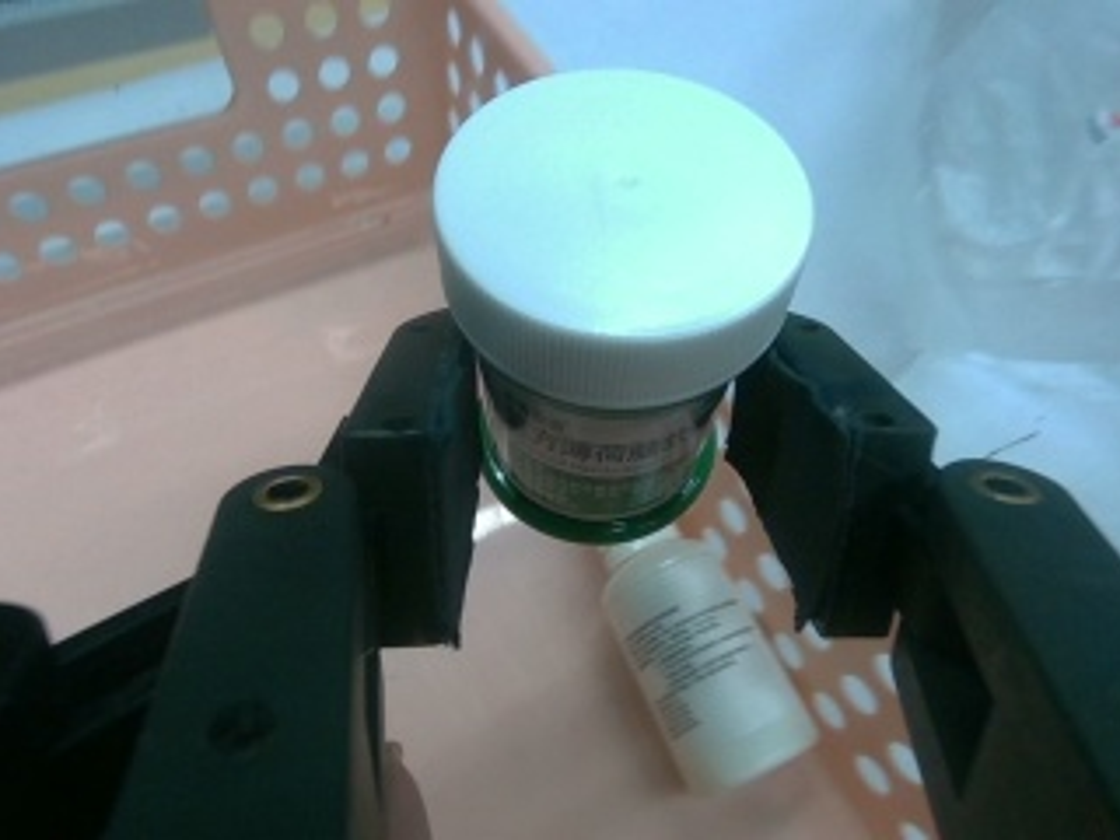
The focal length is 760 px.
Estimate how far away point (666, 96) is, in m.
0.083
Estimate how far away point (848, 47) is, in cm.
32.5
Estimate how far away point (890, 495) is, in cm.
7.5
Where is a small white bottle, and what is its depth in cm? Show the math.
Position in the image: (705, 666)
Edge pixels: (639, 687), (761, 626)
Size in the image = √((761 − 639)² + (687 − 626)²) = 136 px
True size ≈ 3.1 cm
Distance from the camera = focal length × true size / size in the image = 760 × 3.1 / 136 = 17.3 cm
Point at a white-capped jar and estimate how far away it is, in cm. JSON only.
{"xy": [617, 288], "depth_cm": 6.9}
